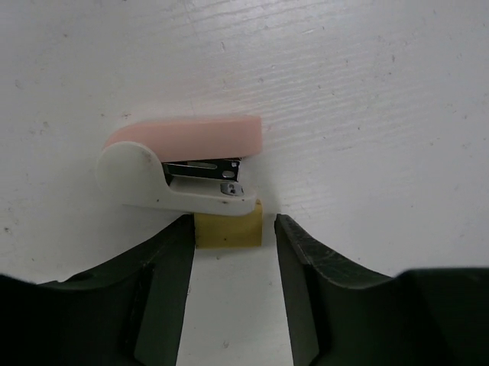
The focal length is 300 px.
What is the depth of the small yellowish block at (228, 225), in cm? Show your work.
True size ≈ 3.2 cm
Endpoints: (195, 228), (262, 223)
Apparent size = √((262 - 195)² + (228 - 223)²) = 67 px
Distance from the camera = focal length · true size / apparent size = 300 · 3.2 / 67 = 14.3 cm
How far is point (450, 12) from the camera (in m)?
0.132
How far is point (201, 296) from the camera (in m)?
0.165
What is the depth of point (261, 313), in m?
0.172
